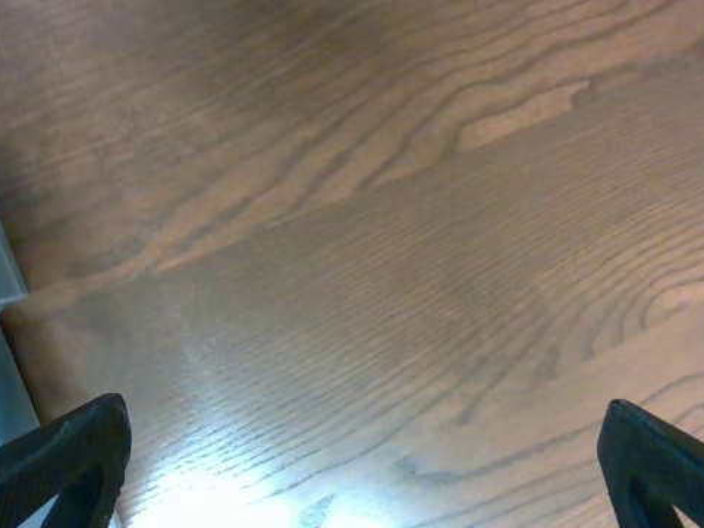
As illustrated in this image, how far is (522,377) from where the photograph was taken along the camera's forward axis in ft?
1.136

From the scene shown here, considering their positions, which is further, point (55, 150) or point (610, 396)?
point (610, 396)

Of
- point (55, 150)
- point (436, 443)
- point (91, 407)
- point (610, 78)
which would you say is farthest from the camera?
point (610, 78)

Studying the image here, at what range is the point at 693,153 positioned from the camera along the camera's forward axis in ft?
1.232

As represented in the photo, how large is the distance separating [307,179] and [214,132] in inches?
2.63

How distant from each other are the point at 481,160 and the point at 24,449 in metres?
0.325

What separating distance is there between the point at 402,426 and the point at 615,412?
255 mm

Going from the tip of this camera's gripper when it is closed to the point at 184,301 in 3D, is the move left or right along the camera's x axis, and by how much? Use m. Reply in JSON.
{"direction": "left", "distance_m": 0.109}

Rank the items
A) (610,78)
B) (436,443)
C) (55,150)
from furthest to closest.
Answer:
(610,78) > (436,443) > (55,150)

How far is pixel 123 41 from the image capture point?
303 mm

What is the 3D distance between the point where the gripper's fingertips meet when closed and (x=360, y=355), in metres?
0.233

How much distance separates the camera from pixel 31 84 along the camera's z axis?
0.294 meters

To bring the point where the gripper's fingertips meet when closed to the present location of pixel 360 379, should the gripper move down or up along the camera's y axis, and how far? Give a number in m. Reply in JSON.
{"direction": "down", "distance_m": 0.044}

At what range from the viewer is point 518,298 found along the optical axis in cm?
34.7

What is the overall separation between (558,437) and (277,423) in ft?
0.680

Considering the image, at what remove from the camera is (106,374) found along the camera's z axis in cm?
29.8

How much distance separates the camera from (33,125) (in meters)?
0.294

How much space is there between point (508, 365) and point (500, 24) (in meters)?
0.253

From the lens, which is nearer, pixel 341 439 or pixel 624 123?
pixel 341 439

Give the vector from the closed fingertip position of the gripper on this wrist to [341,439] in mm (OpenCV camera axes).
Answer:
(-9, 84, 228)

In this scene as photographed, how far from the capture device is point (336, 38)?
32.7cm

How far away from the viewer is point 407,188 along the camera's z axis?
0.334 meters

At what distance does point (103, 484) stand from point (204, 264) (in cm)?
23.1

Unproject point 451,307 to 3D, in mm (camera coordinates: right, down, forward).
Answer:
(71, 31, 338)

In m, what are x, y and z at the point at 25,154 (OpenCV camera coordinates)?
(-0.199, -0.067, 0.293)

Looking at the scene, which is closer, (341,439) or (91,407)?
(91,407)

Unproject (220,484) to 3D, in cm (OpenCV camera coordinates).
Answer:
(-8.5, 14.3, 30.9)
